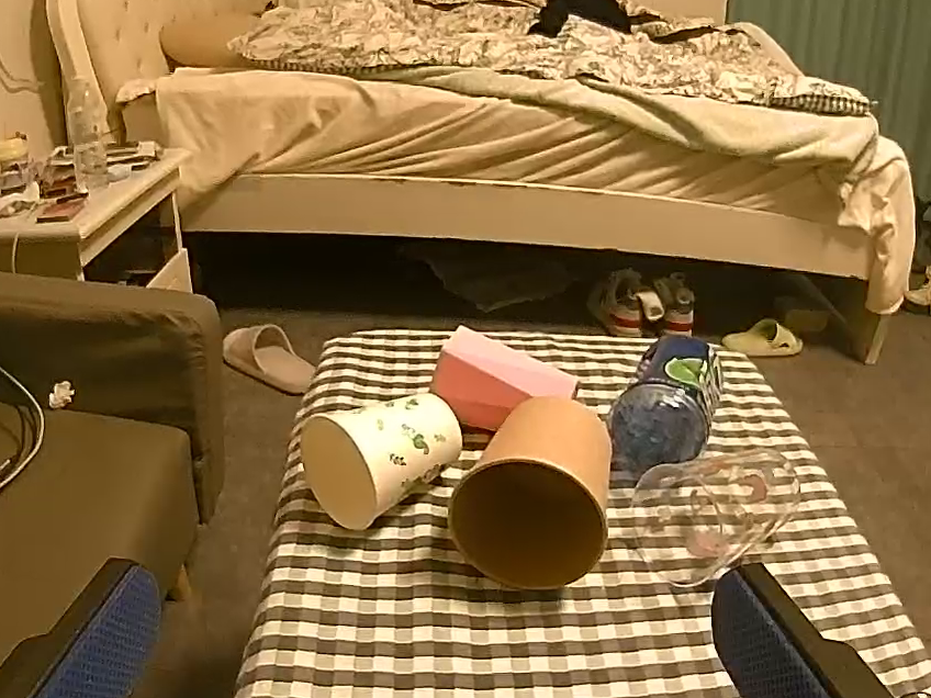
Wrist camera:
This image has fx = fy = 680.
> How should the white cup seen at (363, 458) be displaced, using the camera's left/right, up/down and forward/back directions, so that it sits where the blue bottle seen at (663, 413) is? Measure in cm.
19 right, then 2 up, then 6 forward
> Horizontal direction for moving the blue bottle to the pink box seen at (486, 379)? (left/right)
left
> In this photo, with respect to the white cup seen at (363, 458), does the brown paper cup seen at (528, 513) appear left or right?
right
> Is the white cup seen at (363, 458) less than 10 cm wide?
Yes.
